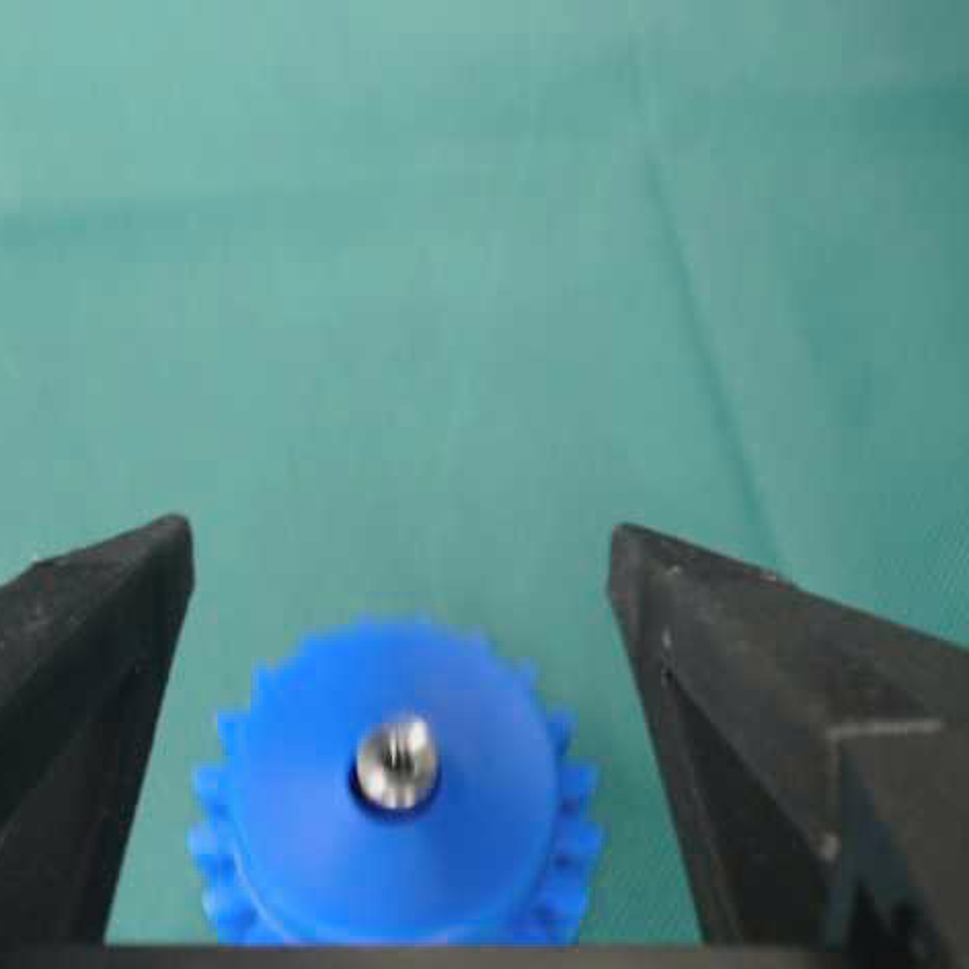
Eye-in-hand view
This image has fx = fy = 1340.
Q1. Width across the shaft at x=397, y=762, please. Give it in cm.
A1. Approx. 1.2 cm.

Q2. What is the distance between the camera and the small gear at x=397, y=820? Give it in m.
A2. Approx. 0.193 m.

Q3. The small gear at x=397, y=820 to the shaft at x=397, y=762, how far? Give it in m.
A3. Approx. 0.008 m.

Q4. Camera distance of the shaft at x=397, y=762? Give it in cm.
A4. Approx. 19.4 cm.

